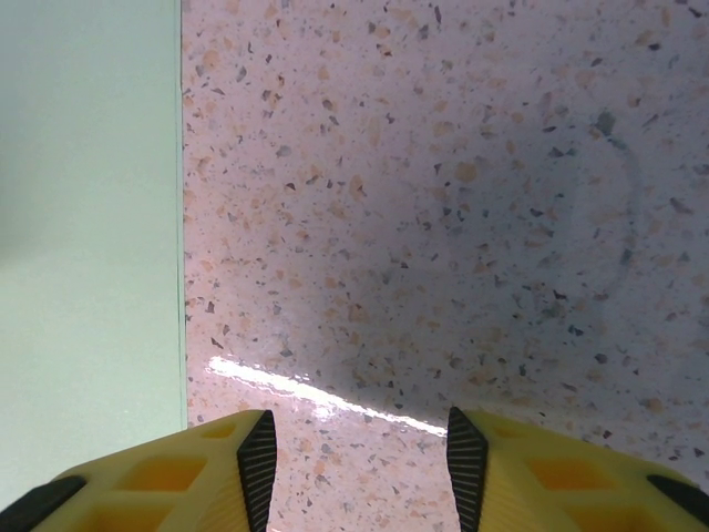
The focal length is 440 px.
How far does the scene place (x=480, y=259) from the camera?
9.4 cm

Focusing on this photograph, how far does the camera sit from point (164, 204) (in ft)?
0.375

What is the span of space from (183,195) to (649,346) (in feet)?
0.371

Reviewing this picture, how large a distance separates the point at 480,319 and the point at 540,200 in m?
0.028

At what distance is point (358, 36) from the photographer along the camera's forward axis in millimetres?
92

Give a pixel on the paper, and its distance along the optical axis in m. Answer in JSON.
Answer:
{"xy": [89, 222], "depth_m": 0.123}

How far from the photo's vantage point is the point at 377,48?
3.61 inches

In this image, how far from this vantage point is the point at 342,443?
113 mm

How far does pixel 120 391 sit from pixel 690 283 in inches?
5.91

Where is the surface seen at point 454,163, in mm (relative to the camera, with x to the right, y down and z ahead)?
(21, -23, 92)

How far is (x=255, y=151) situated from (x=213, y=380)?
0.209 ft

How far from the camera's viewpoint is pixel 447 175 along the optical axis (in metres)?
0.093

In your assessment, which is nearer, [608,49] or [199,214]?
[608,49]

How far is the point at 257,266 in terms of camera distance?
0.110m

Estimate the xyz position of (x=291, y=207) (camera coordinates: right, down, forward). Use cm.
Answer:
(-1.5, -1.5, 10.4)

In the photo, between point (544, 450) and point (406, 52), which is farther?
point (406, 52)

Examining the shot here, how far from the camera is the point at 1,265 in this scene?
0.137 metres

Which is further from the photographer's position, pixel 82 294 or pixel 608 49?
pixel 82 294
